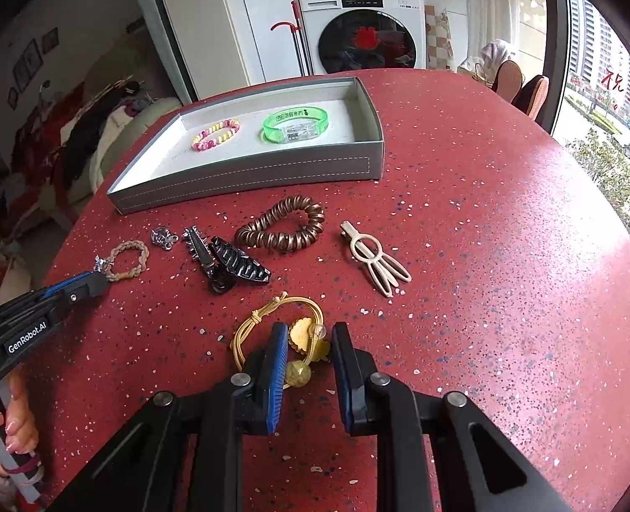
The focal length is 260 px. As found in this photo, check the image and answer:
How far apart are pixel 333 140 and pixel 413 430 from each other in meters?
0.257

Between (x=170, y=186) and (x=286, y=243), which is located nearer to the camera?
(x=286, y=243)

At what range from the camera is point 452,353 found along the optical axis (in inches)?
4.58

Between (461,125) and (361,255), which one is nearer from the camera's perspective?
(361,255)

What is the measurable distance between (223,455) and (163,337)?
130 millimetres

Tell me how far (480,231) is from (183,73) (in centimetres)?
128.8

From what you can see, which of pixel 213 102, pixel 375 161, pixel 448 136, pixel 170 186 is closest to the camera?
pixel 375 161

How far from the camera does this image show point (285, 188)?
21.5cm

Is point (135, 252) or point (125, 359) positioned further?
point (135, 252)

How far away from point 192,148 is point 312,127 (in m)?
0.168

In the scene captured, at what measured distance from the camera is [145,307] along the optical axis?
0.161m

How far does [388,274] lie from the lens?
0.148m

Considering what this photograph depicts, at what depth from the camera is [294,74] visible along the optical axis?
1141 mm

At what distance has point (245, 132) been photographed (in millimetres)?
293

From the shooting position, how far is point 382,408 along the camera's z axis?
2.51 inches

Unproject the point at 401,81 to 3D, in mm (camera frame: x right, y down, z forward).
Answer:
(164, -330, 383)

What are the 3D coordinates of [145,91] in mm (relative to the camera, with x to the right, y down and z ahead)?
(-863, -864, 910)

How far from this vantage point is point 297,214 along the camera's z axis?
19.3cm

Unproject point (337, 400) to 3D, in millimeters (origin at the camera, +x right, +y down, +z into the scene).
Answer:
(11, 71, 112)

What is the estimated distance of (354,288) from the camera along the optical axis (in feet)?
0.488

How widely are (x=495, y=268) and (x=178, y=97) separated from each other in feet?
4.620

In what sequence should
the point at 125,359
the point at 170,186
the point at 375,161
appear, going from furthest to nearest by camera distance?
the point at 170,186 → the point at 375,161 → the point at 125,359

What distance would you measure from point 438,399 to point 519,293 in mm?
114
